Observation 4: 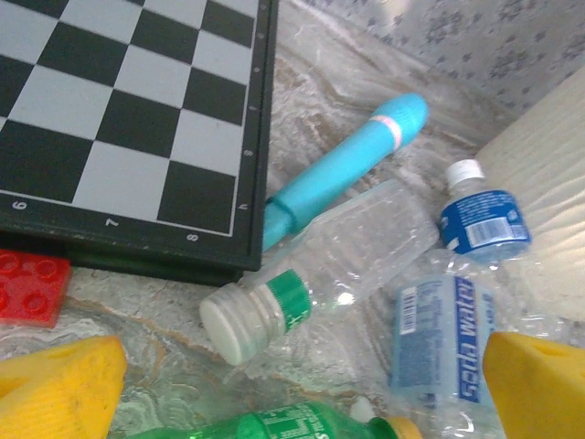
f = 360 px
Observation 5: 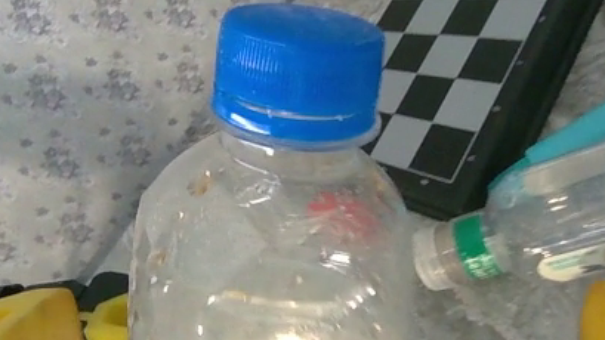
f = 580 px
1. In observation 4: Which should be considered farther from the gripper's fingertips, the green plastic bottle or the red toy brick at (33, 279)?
the red toy brick
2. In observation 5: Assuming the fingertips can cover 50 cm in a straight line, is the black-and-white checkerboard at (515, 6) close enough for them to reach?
yes
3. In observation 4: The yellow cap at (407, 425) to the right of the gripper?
yes
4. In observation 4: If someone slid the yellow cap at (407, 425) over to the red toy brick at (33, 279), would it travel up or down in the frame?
up
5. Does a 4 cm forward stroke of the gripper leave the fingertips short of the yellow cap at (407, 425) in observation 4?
yes
